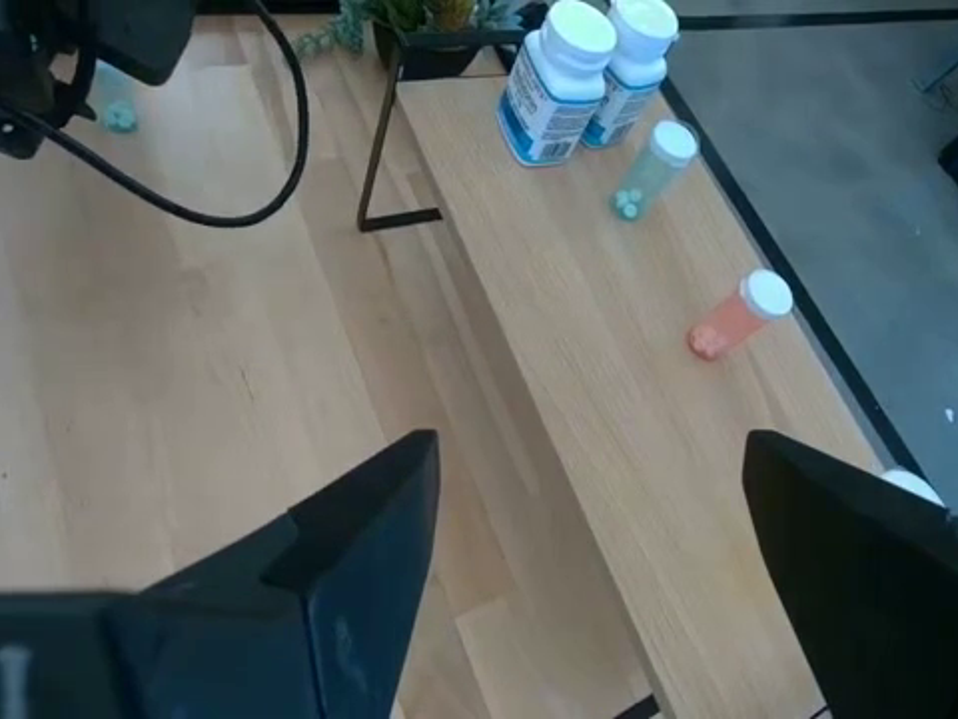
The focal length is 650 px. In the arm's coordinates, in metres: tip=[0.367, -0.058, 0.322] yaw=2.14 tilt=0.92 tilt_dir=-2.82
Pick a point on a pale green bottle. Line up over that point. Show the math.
Pale green bottle: at (653, 170)
Going straight down, the gripper lands at: (368, 643)
Gap right in the picture: about 0.110 m
Gap up in the picture: about 0.230 m
Picture right, in the arm's axes = (cos(yaw), sin(yaw)) = (cos(2.14), sin(2.14)) = (-0.539, 0.842)
Picture up, in the arm's axes = (-sin(yaw), cos(yaw)) = (-0.842, -0.539)
Move = gap right * picture right + gap up * picture up = 0.110 * (-0.539, 0.842) + 0.230 * (-0.842, -0.539) = (-0.253, -0.031) m
New position = tip + move = (0.367, -0.058) + (-0.253, -0.031) = (0.114, -0.089) m
Distance to move = sqrt((-0.253)^2 + (-0.031)^2) = 0.255 m
Lined up before the move (within 0.02 m)? 0.255 >= 0.02, so no
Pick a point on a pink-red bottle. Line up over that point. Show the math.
Pink-red bottle: at (739, 316)
Going straight down, the gripper lands at: (368, 643)
Gap right in the picture: about 0.154 m
Gap up in the picture: about 0.145 m
Picture right, in the arm's axes = (cos(yaw), sin(yaw)) = (cos(2.14), sin(2.14)) = (-0.539, 0.842)
Picture up, in the arm's axes = (-sin(yaw), cos(yaw)) = (-0.842, -0.539)
Move = gap right * picture right + gap up * picture up = 0.154 * (-0.539, 0.842) + 0.145 * (-0.842, -0.539) = (-0.205, 0.052) m
New position = tip + move = (0.367, -0.058) + (-0.205, 0.052) = (0.162, -0.006) m
Distance to move = sqrt((-0.205)^2 + 0.052^2) = 0.211 m
Lined up before the move (within 0.02 m)? 0.211 >= 0.02, so no
